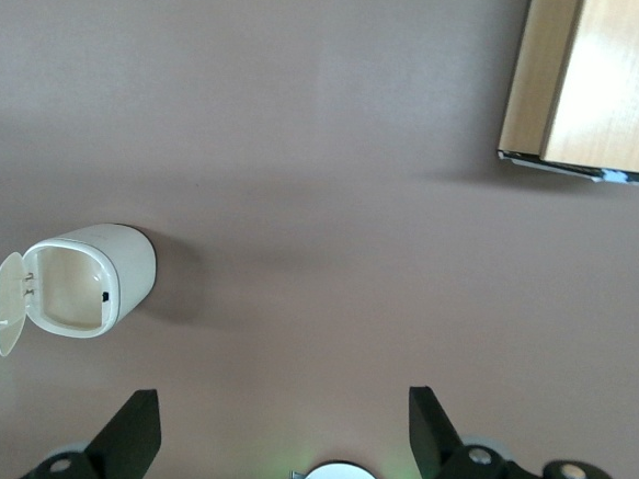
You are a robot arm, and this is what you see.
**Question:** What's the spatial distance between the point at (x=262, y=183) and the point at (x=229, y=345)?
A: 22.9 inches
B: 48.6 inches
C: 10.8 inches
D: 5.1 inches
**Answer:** C

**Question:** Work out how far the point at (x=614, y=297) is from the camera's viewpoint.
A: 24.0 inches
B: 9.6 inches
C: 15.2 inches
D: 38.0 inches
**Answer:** A

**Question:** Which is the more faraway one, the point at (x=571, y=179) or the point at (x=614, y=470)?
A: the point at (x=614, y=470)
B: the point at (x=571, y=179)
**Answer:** A

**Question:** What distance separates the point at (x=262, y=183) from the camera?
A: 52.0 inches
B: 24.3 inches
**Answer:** B

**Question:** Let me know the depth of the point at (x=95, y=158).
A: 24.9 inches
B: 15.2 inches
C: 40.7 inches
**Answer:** A

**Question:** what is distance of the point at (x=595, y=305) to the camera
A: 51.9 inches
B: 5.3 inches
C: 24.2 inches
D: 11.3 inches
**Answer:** C

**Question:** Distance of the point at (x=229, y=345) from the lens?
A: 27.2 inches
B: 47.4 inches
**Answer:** A

